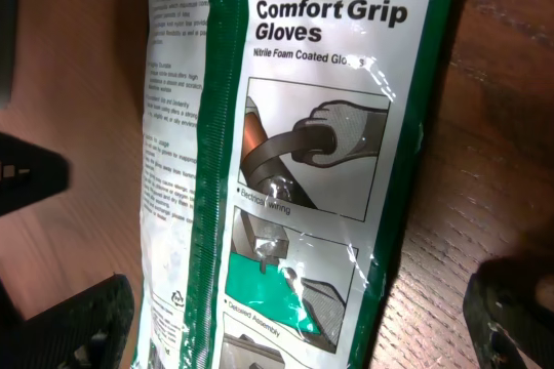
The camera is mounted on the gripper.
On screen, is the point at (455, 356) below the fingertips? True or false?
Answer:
true
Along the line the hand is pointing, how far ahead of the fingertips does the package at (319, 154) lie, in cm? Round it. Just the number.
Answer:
3
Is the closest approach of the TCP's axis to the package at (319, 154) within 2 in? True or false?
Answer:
true
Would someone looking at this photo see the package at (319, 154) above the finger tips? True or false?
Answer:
true
